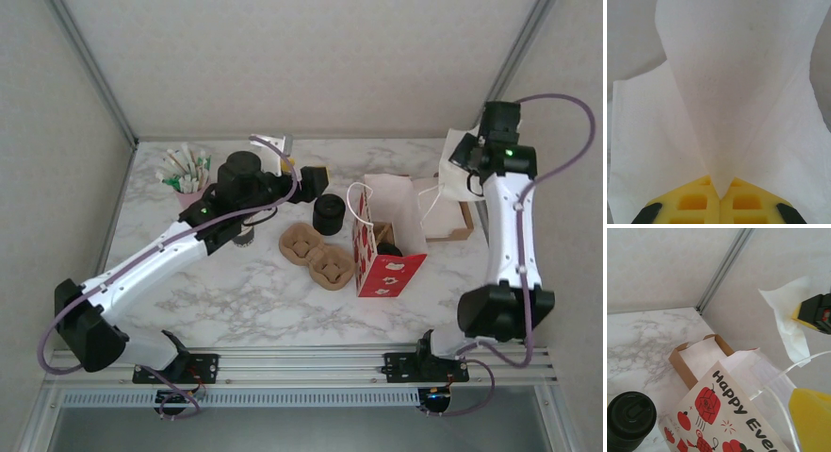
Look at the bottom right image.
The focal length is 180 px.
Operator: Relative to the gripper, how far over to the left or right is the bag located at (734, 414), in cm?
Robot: right: 4.9 cm
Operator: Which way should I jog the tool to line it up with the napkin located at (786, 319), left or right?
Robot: right
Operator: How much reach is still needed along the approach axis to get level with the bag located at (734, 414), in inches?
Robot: approximately 3.8 in
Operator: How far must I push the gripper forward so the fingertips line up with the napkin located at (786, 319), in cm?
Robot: approximately 28.1 cm
